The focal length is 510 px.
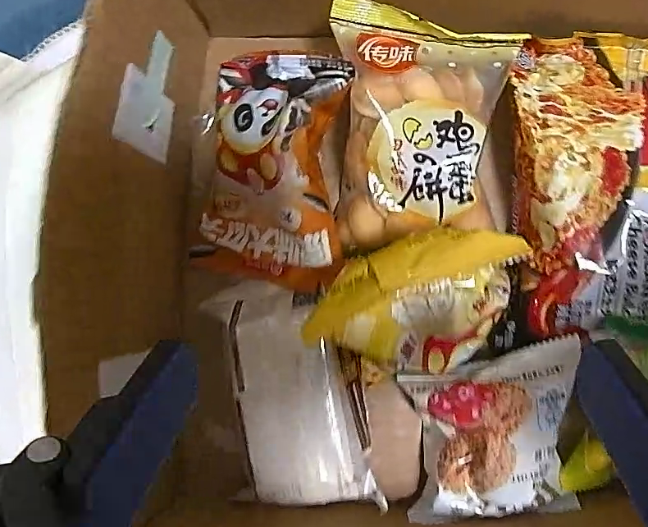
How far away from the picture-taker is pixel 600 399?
0.316 ft

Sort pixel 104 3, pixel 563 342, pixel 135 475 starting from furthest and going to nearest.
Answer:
pixel 563 342 > pixel 104 3 > pixel 135 475

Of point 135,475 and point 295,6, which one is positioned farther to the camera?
point 295,6

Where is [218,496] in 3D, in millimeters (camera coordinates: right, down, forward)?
(-55, 117, 230)

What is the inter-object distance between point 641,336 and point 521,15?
15.6cm

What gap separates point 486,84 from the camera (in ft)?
0.64

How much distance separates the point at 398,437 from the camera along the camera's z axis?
0.23 m

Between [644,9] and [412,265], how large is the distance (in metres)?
0.16

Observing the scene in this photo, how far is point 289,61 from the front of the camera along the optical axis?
20.3 cm

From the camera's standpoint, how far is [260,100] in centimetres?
20.4

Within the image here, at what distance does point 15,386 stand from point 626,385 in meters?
0.27

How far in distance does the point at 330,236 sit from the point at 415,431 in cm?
10.1

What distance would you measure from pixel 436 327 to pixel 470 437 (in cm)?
5.5

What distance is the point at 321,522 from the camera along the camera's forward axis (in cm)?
20.8

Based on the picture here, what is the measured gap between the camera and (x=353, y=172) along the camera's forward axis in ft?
0.67

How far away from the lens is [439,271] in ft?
0.55

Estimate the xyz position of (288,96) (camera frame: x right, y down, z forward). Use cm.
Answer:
(-1.5, -6.7, 19.7)

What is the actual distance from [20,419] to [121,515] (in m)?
0.19

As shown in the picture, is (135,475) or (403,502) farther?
(403,502)

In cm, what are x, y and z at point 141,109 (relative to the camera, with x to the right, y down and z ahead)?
(-7.6, -6.0, 18.9)

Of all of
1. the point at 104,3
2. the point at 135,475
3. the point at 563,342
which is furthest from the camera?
the point at 563,342

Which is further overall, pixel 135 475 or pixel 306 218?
pixel 306 218

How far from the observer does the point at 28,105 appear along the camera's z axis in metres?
0.23
